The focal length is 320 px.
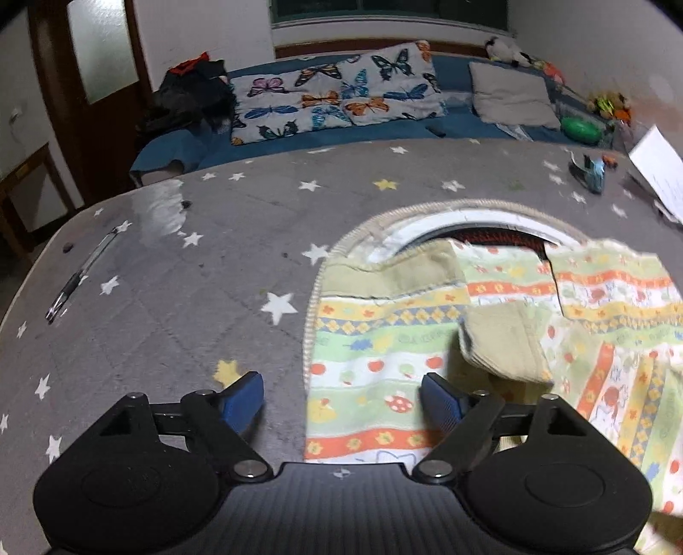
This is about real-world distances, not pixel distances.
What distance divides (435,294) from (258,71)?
70.79 inches

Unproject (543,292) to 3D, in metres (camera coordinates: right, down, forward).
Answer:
(0.156, -0.006, 0.213)

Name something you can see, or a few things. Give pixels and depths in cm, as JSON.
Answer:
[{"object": "pen", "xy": [81, 273], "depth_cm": 26.9}, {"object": "garment", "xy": [384, 342], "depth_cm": 18.9}, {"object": "starred table", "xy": [192, 299], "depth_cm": 23.2}]

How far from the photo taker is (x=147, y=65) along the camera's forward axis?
1.234 meters

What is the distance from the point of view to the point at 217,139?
4.548 feet

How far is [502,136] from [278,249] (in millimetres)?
1617

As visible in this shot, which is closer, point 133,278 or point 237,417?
point 237,417

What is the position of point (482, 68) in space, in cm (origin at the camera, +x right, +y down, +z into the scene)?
(86.1, -143.5, 144.1)

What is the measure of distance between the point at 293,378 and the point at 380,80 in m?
1.765

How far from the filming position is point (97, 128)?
4.915ft

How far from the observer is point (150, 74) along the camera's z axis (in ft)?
4.214

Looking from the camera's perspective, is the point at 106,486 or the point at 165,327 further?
the point at 165,327

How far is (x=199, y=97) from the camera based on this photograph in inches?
44.67

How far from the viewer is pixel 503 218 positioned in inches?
11.04

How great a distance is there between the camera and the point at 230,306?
0.224 metres

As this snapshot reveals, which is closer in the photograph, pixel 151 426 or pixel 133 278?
pixel 151 426

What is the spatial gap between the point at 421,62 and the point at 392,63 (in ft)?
0.573

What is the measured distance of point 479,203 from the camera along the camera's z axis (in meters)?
0.298
